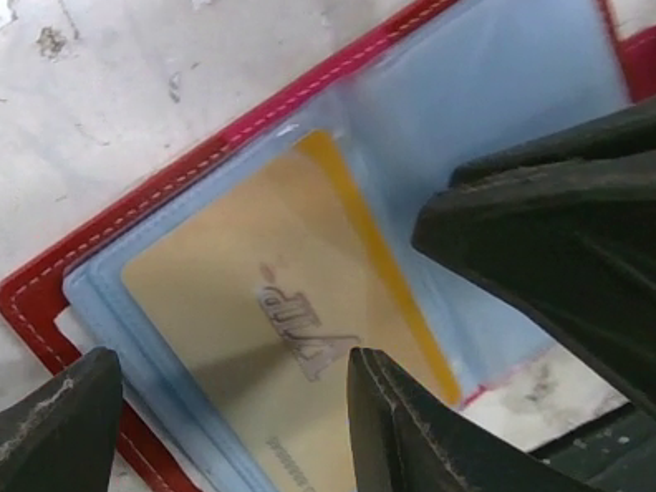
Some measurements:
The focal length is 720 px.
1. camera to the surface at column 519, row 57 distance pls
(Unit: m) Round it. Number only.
0.18
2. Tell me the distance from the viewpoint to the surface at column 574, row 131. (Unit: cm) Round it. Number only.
15
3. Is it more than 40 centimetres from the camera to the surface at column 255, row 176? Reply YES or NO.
NO
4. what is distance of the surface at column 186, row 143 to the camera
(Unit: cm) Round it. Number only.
15
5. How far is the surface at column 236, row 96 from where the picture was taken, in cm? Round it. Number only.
15
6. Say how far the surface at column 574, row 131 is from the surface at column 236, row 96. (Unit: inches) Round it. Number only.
3
